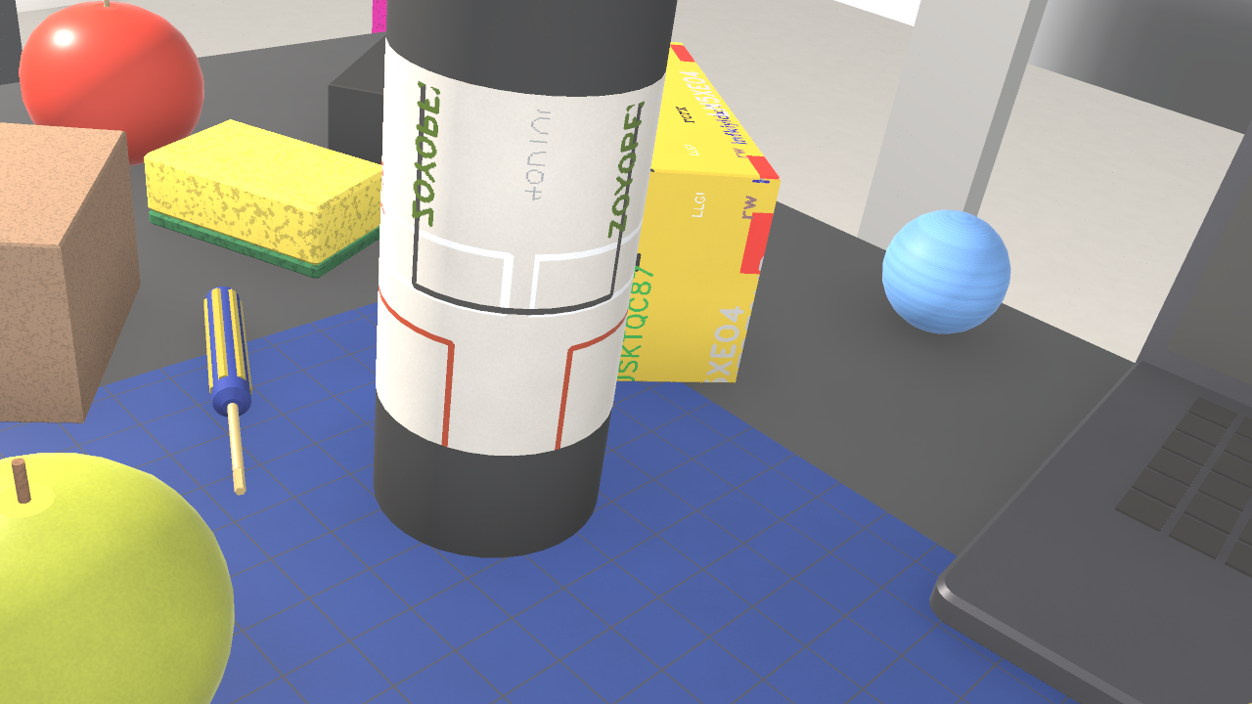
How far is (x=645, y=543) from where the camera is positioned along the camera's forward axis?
368 mm

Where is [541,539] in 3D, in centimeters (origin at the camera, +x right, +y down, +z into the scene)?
(-2.7, 5.9, 35.5)

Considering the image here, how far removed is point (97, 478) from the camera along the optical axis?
250 mm

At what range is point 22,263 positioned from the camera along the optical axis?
0.346 metres

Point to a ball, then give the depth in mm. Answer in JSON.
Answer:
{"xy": [946, 272], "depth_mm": 490}

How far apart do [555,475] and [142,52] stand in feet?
1.043

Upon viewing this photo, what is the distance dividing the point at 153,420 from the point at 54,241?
0.234ft

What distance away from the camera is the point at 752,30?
4.536 metres

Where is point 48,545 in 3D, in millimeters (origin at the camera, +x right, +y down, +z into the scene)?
(-118, 40, 230)

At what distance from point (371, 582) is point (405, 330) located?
0.077 m

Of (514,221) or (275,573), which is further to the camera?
(275,573)

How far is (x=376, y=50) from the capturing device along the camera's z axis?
0.621 m

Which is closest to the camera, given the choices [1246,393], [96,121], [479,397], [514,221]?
[514,221]

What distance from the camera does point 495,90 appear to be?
27.4 centimetres

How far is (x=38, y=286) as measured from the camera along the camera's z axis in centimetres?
35.1

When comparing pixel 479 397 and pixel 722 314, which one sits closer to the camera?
pixel 479 397

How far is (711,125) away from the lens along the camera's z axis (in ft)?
1.479

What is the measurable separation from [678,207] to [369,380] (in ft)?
0.437
